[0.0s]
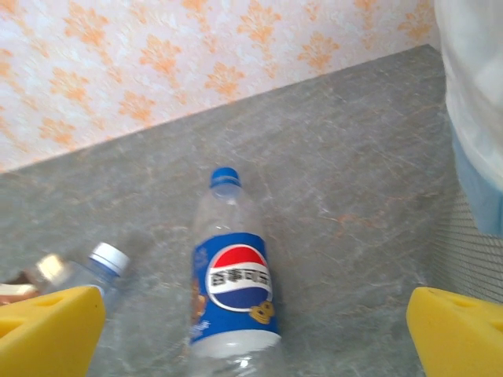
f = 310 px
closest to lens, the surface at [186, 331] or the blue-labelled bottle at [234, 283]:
blue-labelled bottle at [234, 283]
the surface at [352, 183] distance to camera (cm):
31.5
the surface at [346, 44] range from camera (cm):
43.5
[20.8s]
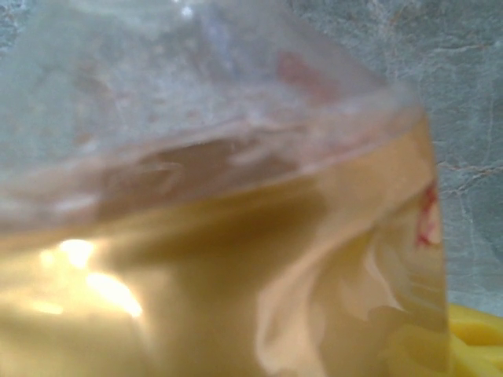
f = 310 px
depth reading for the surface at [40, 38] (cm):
7.5
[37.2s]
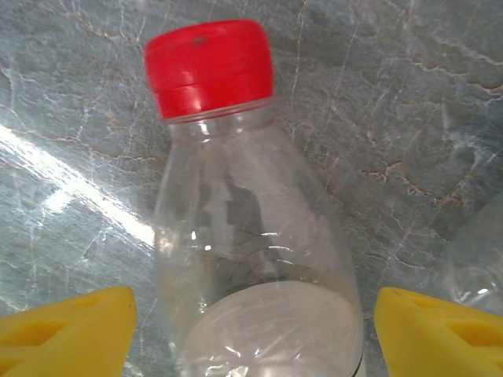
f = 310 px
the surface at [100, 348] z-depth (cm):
7.3
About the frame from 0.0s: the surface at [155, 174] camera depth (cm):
41.0
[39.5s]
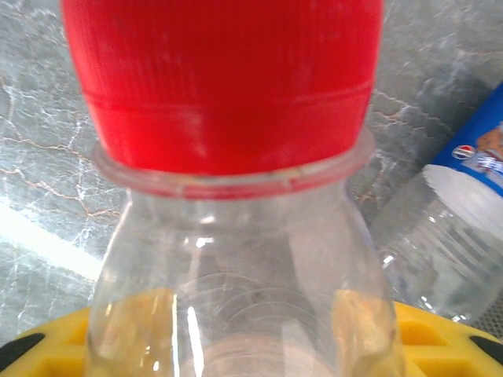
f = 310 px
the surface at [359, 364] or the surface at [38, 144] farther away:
surface at [38, 144]
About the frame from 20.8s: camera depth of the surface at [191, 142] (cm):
8.3
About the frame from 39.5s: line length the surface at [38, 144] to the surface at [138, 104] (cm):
4.4
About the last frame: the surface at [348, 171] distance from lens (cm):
17.1
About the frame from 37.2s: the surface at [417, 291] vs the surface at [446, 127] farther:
surface at [417, 291]
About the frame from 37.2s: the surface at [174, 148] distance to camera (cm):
11.6
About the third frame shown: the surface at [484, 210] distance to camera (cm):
13.7
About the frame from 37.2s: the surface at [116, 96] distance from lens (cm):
10.9
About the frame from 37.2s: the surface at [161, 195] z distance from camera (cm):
12.2
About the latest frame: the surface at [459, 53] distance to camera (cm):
17.0
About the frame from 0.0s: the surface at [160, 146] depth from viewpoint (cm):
45.1
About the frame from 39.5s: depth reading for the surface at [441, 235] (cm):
14.9
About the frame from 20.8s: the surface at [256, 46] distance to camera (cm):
7.8
